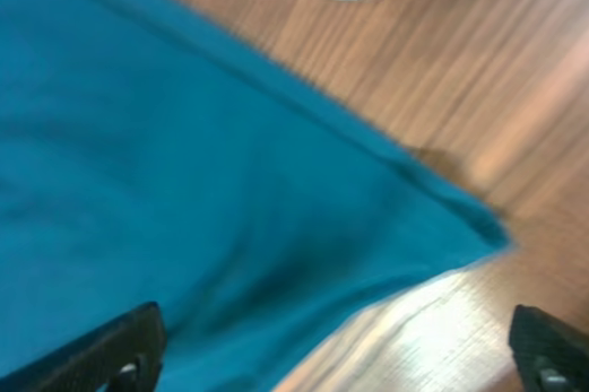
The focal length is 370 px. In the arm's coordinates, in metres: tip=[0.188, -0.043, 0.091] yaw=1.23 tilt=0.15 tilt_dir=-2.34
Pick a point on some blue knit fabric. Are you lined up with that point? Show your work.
Blue knit fabric: at (198, 192)
Going straight down, the gripper lands at: (373, 183)
Gap right in the image ~ -0.100 m
Gap up in the image ~ -0.011 m
Image right, in the arm's axes = (cos(yaw), sin(yaw)) = (cos(1.23), sin(1.23)) = (0.334, 0.942)
Image up, in the arm's axes = (-sin(yaw), cos(yaw)) = (-0.942, 0.334)
Move = gap right * image right + gap up * image up = -0.100 * (0.334, 0.942) + (-0.011) * (-0.942, 0.334) = (-0.023, -0.098) m
New position = tip + move = (0.188, -0.043) + (-0.023, -0.098) = (0.165, -0.141) m
Distance to move = sqrt((-0.023)**2 + (-0.098)**2) = 0.101 m
Lined up (within 0.02 m)? 0.101 >= 0.02, so no
